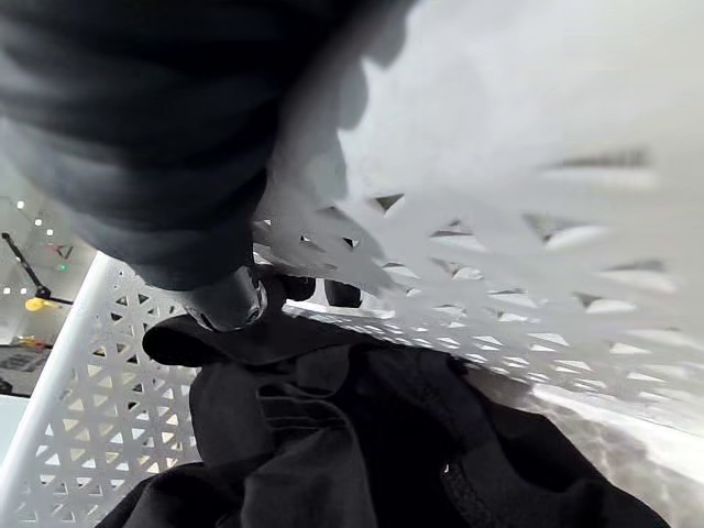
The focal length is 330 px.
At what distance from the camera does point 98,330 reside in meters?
0.17

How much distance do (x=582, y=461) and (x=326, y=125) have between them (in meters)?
0.15

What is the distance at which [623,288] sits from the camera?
53 mm

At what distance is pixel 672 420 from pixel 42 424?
10.38 inches

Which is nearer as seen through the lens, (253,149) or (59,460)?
(253,149)

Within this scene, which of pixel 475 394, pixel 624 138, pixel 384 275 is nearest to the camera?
pixel 624 138

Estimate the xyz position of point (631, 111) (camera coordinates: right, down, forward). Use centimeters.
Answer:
(2.6, -1.5, 3.0)

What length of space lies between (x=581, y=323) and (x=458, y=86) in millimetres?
60

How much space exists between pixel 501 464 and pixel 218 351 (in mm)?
130

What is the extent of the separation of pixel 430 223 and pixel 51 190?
0.193 ft

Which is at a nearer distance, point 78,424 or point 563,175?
point 563,175

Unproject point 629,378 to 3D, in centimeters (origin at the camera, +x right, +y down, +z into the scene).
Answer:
(7.6, 2.7, 8.8)

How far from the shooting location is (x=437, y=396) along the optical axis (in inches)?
5.35

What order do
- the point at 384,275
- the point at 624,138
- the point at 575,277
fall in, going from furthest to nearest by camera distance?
1. the point at 384,275
2. the point at 575,277
3. the point at 624,138

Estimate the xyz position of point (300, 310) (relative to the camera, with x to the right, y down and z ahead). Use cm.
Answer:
(-1.8, 1.5, 14.2)

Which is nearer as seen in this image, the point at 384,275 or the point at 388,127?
the point at 388,127

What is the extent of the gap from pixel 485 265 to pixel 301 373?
10.5 centimetres

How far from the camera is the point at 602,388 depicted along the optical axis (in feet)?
0.36

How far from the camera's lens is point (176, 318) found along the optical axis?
0.543ft

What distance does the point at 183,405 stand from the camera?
0.661 feet

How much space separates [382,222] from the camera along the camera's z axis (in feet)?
0.20

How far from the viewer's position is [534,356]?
0.345ft

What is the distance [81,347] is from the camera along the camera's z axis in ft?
0.55
